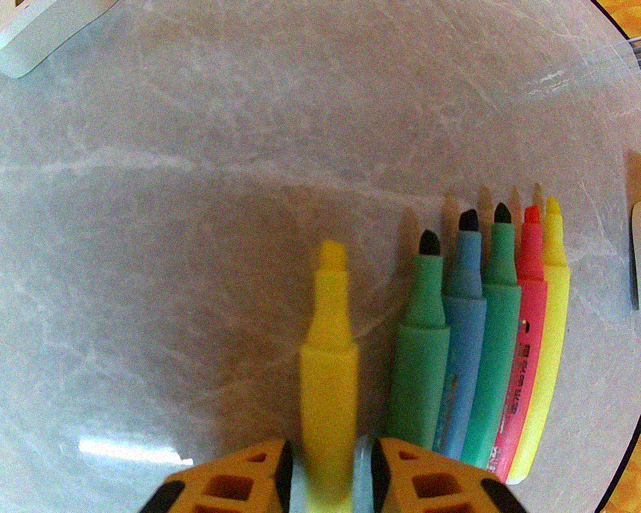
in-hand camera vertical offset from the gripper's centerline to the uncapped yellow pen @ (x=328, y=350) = 3.2 centimetres up
